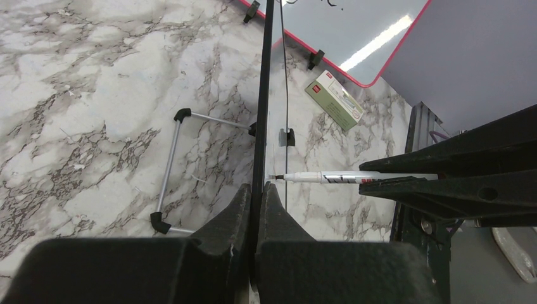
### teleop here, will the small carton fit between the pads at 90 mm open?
Yes

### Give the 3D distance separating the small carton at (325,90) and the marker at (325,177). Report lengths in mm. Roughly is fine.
316 mm

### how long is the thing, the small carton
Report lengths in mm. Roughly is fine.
107 mm

